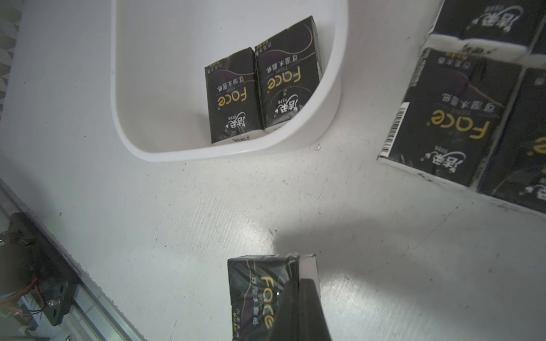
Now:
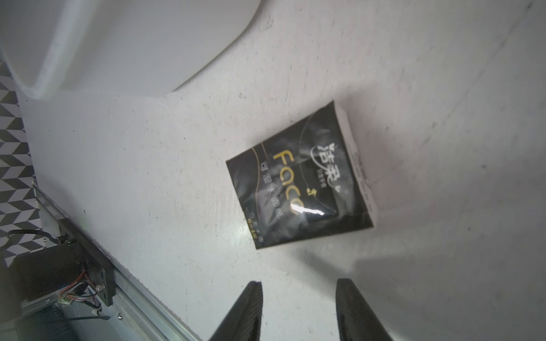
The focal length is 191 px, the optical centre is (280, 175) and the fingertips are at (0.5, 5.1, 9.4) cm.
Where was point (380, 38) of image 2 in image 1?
[385, 189]
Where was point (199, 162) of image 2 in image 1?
[231, 214]
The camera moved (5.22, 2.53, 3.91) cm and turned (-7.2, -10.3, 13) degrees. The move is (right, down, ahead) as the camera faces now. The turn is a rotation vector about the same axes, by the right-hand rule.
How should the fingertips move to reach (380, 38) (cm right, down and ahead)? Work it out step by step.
Match in image 1: (385, 189)
Lens distortion: small, but non-square pixels can throw off triangulation
Estimated depth ≈ 7.6 cm
Right of the camera ≈ 3.9 cm
Down from the camera ≈ -5.1 cm
Offset = (right, down, depth) - fingertips = (3.9, -5.1, 7.6) - (0.5, 5.1, 9.4) = (3.4, -10.2, -1.8) cm
Would closing now pinch that exact spot? no
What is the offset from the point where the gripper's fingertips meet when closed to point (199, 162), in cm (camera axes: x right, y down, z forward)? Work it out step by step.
Match in image 1: (231, 214)
Lens distortion: small
With the camera's turn undone = (231, 214) rotated by (7.2, 10.3, -13) degrees = (274, 195)
Parallax in x = 274 - 199 = 75 px
Pixels from centre = 274 - 280 = -6 px
Depth = (focal length · move right - pixels from centre · move ahead) / parallax = (191 · 5.22 - (-6) · 3.91) / 75 = (997.02 - (-23.46)) / 75 = 1020.48 / 75 = 13.6 cm
Right of the camera = (x - centre x) · depth / focal length = (199 - 280) · 13.6 / 191 = -5.8 cm
Down from the camera = (y - centre y) · depth / focal length = (162 - 175) · 13.6 / 191 = -0.9 cm
Offset = (right, down, depth) - fingertips = (-5.8, -0.9, 13.6) - (0.5, 5.1, 9.4) = (-6.3, -6.0, 4.2) cm
Would closing now pinch that exact spot? no
